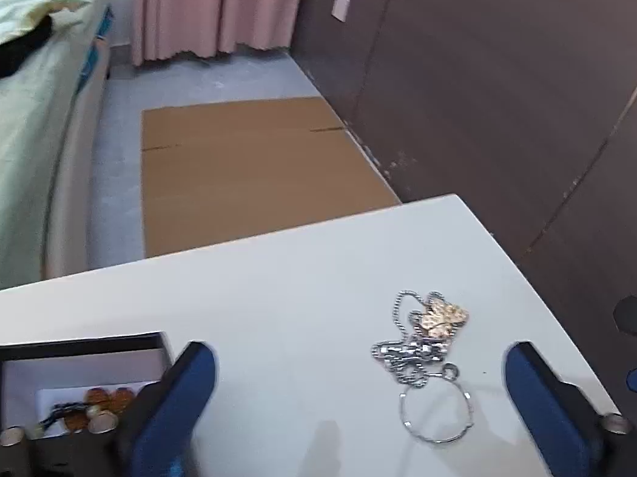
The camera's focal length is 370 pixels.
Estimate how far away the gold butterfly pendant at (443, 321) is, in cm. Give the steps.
Physical span ≈ 2.8 cm
Edges: (424, 309), (455, 330)
Apparent span = √((455 − 424)² + (330 − 309)²) = 37 px
Depth = focal length × physical span ÷ apparent span = 370 × 2.8 ÷ 37 = 28.0 cm
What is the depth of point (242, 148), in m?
1.047
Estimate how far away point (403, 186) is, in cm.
103.0
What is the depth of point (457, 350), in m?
0.256
